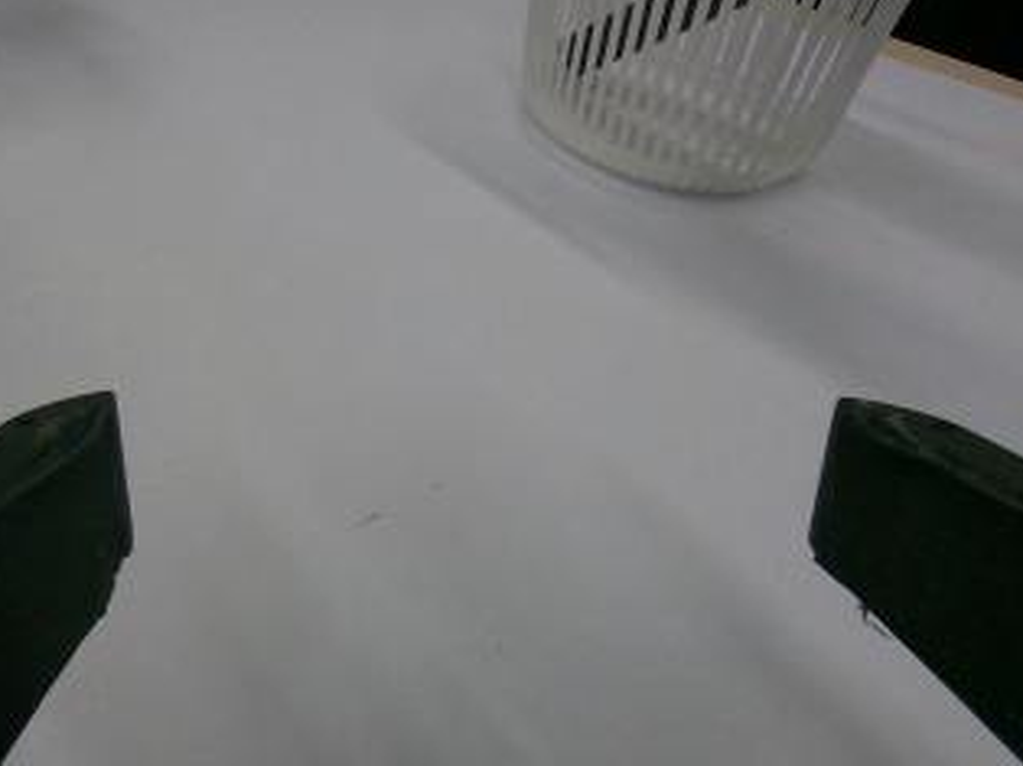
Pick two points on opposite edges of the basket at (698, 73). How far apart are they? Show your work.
Physical size: about 12.0 cm
Edges: (526, 89), (855, 89)
Size in pixels = 855 - 526 = 329 px
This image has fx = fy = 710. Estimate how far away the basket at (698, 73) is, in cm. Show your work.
Distance from the camera = focal length * physical size / size in pixels = 710 * 12.0 / 329 = 25.9 cm
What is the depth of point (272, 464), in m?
0.18
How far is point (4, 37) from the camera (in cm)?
36.2
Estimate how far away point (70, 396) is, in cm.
19.7
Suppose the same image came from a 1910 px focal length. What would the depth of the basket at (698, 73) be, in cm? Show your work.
Distance from the camera = focal length * physical size / size in pixels = 1910 * 12.0 / 329 = 69.7 cm
